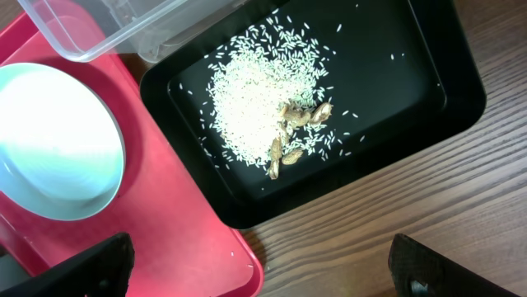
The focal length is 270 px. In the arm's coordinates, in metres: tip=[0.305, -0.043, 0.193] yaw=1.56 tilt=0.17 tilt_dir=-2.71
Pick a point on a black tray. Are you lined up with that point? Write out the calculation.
Black tray: pixel (414, 95)
Going straight down, the gripper lands at: (275, 130)
Error right in the image ≈ 0.138 m
Error up in the image ≈ 0.038 m
Image right, in the arm's axes = (cos(yaw), sin(yaw)) = (cos(1.56), sin(1.56)) = (0.011, 1.000)
Image up, in the arm's axes = (-sin(yaw), cos(yaw)) = (-1.000, 0.011)
Move = error right × image right + error up × image up = 0.138 × (0.011, 1.000) + 0.038 × (-1.000, 0.011) = (-0.036, 0.138) m
Goal = tip + move = (0.305, -0.043) + (-0.036, 0.138) = (0.269, 0.095) m
Distance to move = √((-0.036)² + 0.138²) = 0.143 m
Lined up (within 0.02 m)? 0.143 ≥ 0.02, so no
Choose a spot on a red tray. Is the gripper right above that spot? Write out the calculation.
Red tray: pixel (196, 261)
Going straight down, the gripper lands at: (275, 130)
Error right in the image ≈ -0.101 m
Error up in the image ≈ -0.181 m
Image right, in the arm's axes = (cos(yaw), sin(yaw)) = (cos(1.56), sin(1.56)) = (0.011, 1.000)
Image up, in the arm's axes = (-sin(yaw), cos(yaw)) = (-1.000, 0.011)
Move = error right × image right + error up × image up = -0.101 × (0.011, 1.000) + (-0.181) × (-1.000, 0.011) = (0.180, -0.103) m
Goal = tip + move = (0.305, -0.043) + (0.180, -0.103) = (0.485, -0.146) m
Distance to move = √(0.180² + (-0.103)²) = 0.207 m
Lined up (within 0.02 m)? 0.207 ≥ 0.02, so no
